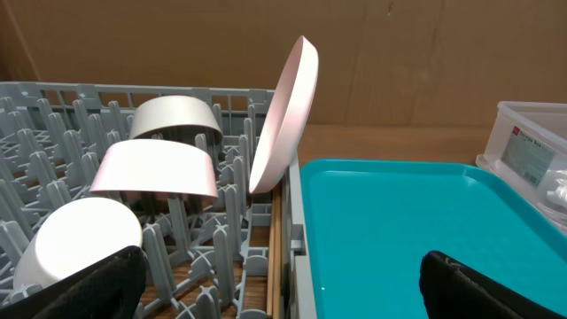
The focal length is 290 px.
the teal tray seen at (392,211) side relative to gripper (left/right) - Right.
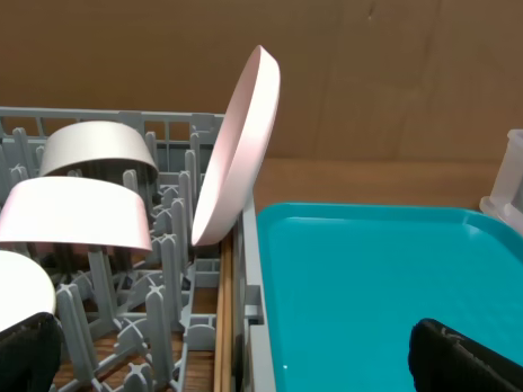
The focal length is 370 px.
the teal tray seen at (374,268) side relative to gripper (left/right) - Right.
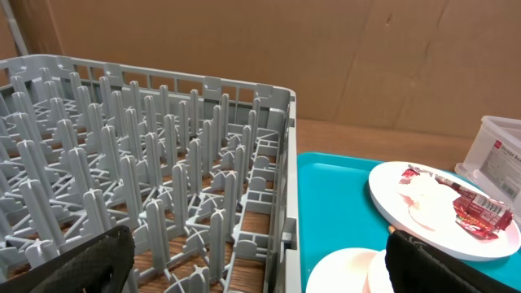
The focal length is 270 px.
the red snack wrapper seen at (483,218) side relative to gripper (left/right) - Right.
